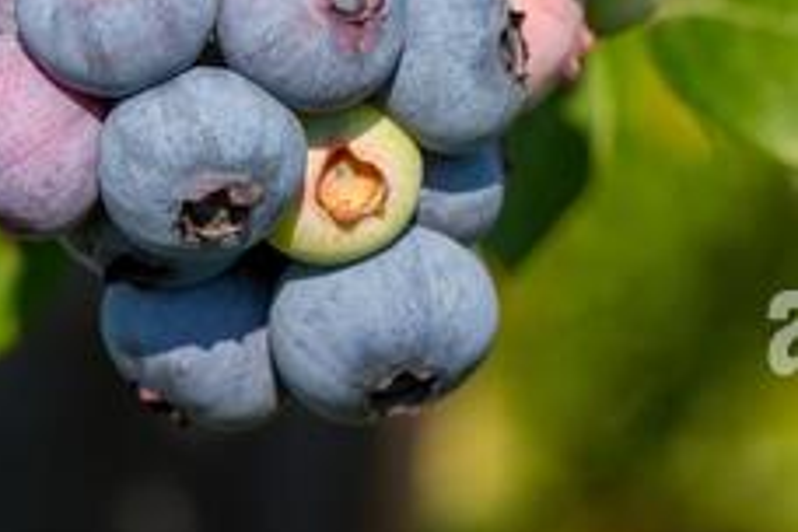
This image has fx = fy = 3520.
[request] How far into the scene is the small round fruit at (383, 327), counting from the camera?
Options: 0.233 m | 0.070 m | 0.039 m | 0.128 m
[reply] 0.233 m
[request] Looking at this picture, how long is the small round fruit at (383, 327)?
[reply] 0.015 m
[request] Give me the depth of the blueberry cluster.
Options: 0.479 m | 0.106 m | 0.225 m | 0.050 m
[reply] 0.225 m
